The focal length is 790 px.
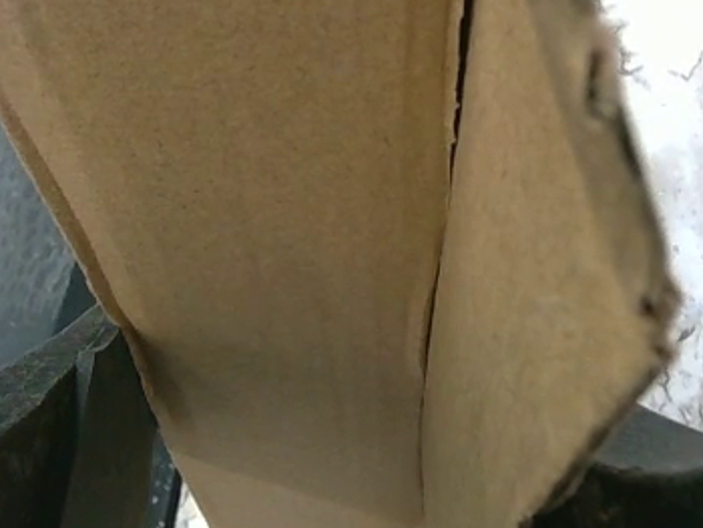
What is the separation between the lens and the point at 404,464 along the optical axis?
14.4cm

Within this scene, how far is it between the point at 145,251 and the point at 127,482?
0.032 meters

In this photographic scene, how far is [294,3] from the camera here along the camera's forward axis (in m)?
0.069

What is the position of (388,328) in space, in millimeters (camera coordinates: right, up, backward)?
(5, -9, -109)

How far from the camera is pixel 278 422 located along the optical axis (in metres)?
0.133

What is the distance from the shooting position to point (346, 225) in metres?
0.093

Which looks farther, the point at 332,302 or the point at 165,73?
the point at 332,302

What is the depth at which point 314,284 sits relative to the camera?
102mm

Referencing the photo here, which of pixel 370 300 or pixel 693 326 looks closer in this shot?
pixel 370 300

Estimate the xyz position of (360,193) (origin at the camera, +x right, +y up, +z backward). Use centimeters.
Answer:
(0.1, 0.8, -8.9)

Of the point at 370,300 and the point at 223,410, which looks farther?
the point at 223,410

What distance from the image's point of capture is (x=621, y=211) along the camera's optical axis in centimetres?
5.2

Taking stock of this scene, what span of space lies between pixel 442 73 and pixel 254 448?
0.087 meters

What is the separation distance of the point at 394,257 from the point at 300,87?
2.8 centimetres

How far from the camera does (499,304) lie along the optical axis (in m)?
0.075

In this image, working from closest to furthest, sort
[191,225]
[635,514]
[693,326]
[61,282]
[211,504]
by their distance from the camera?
[635,514] < [191,225] < [211,504] < [693,326] < [61,282]

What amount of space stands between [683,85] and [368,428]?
11.44 inches

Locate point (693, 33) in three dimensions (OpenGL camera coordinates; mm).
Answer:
(160, 108, -364)

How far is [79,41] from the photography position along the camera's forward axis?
0.073 metres

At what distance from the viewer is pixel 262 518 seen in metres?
0.169

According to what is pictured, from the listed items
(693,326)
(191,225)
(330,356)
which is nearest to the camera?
(191,225)
